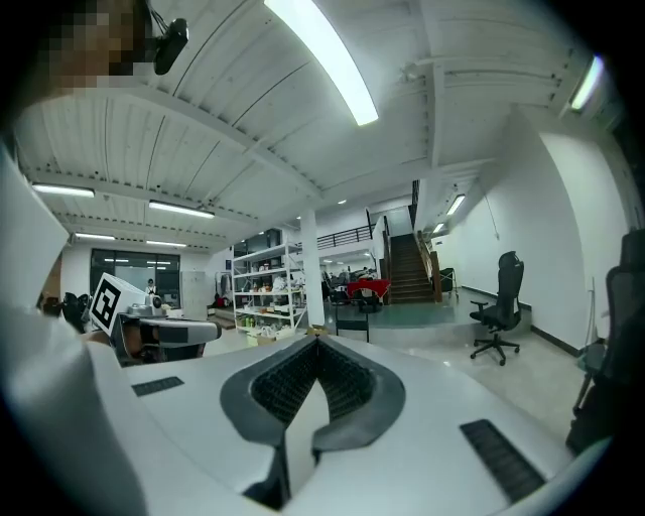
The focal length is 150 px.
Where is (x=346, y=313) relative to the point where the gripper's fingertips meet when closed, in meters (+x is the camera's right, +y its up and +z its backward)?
(0.688, -1.285, -3.616)

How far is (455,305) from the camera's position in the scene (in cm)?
259.4

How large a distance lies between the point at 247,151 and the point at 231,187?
3.840ft

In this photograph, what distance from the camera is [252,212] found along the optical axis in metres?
3.372

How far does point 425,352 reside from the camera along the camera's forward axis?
1.689 meters

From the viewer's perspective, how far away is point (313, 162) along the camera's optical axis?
2.047 m

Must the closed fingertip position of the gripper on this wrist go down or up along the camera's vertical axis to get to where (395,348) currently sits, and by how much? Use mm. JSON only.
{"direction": "down", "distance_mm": 1290}

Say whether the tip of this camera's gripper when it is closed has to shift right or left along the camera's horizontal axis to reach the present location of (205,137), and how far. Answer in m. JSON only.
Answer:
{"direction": "left", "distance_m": 1.333}

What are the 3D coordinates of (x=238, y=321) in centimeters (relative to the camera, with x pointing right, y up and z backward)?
(-199.3, -149.9, -336.8)

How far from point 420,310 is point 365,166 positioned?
9.912 feet

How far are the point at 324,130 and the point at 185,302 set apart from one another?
21.781 feet

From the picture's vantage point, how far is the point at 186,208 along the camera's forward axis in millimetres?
2040

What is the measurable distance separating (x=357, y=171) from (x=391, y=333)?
106.62 inches

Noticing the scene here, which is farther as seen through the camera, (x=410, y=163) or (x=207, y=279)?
(x=207, y=279)

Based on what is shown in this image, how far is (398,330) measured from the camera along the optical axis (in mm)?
2129

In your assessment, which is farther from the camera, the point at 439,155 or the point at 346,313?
the point at 346,313

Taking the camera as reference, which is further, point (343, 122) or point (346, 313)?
point (346, 313)

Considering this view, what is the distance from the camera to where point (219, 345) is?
101.99 inches

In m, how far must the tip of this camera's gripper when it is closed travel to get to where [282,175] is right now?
2.374

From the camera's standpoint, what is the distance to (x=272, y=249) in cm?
281.3

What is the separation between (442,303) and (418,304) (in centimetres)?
58.8

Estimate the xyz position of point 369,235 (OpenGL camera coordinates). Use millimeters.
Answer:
(2724, 1409, -8020)

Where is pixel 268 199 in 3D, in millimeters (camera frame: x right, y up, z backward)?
(-1044, 1282, -2933)

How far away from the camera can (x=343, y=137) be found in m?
1.600

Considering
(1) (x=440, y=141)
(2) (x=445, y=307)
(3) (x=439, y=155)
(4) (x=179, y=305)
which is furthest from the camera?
(4) (x=179, y=305)

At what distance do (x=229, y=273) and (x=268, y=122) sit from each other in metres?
6.351

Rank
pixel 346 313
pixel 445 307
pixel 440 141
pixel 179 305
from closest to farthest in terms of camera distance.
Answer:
pixel 440 141
pixel 445 307
pixel 346 313
pixel 179 305
